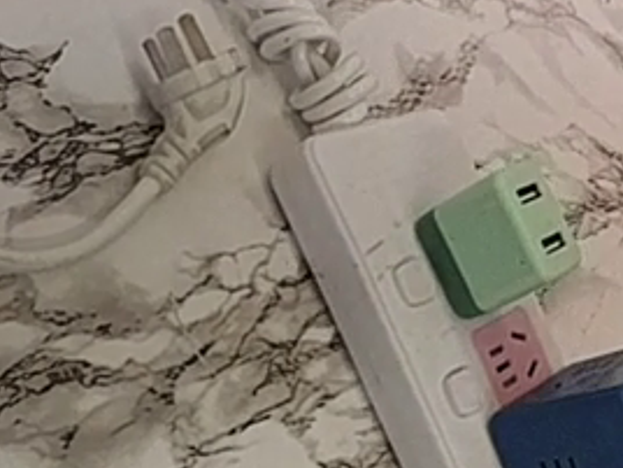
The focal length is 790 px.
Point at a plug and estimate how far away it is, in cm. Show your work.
Position in the image: (198, 91)
Edges: (152, 101), (242, 101)
Size in the image = 242 - 152 = 90 px
True size ≈ 3.2 cm
Depth = focal length * true size / size in the image = 790 * 3.2 / 90 = 28.1 cm
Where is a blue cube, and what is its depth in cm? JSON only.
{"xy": [584, 443], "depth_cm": 23.3}
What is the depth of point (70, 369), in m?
0.233
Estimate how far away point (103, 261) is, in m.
0.250
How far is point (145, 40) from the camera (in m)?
0.267
